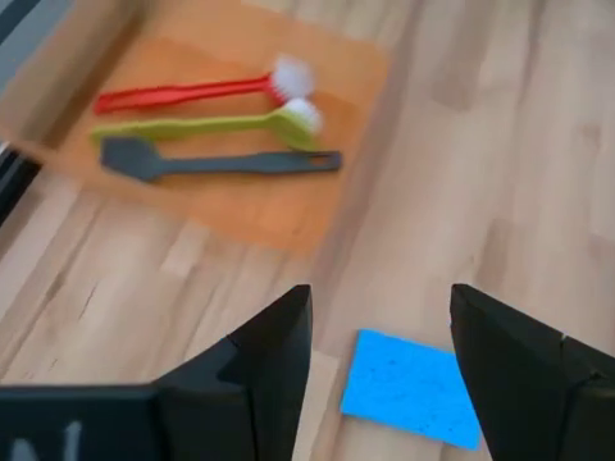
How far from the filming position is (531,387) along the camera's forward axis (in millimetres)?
65

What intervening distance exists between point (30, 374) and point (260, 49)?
32.5 centimetres

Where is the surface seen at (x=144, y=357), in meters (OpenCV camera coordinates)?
(-0.122, 0.096, 0.321)

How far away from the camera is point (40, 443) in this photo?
3.7cm

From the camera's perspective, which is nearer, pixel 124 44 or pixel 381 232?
pixel 381 232

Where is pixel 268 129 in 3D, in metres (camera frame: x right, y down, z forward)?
(-0.034, -0.090, 0.376)

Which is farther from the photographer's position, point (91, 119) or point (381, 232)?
point (91, 119)

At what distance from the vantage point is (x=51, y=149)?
1.211ft

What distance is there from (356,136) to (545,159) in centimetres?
18.9

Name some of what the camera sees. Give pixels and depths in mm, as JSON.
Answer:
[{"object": "yellow-green brush", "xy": [209, 126], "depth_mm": 373}, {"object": "black brush", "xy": [222, 161], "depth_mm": 366}, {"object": "red brush", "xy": [203, 91], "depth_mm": 381}]

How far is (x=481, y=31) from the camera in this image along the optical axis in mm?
445

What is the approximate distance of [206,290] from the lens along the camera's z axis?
1.114 feet

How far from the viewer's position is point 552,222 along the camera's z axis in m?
0.367

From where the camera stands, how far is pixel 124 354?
32.2 centimetres

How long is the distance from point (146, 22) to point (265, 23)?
13.0cm

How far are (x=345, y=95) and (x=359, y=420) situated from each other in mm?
289

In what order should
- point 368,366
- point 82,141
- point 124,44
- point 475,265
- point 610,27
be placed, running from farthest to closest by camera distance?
1. point 610,27
2. point 124,44
3. point 82,141
4. point 475,265
5. point 368,366

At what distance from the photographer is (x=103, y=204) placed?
0.363 m
